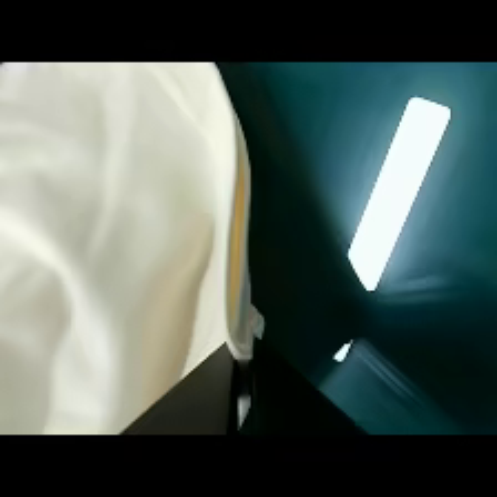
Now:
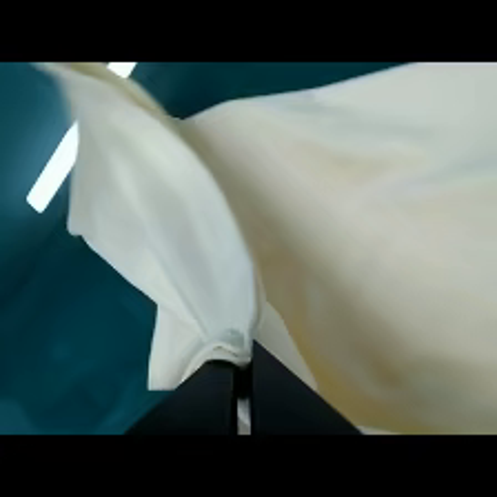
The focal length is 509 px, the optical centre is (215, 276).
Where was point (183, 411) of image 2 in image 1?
on the gripper
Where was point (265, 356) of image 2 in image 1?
on the gripper
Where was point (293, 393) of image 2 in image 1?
on the gripper
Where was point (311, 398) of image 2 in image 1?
on the gripper
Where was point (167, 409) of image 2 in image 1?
on the gripper
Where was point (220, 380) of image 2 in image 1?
on the gripper
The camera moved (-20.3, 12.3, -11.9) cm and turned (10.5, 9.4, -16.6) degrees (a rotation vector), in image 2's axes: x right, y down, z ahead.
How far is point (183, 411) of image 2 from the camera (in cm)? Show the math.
In image 1: it moves with the camera, so can't triangulate
Depth by eye: about 11.3 cm
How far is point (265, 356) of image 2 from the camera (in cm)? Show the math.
In image 1: it moves with the camera, so can't triangulate
Depth by eye: about 15.0 cm
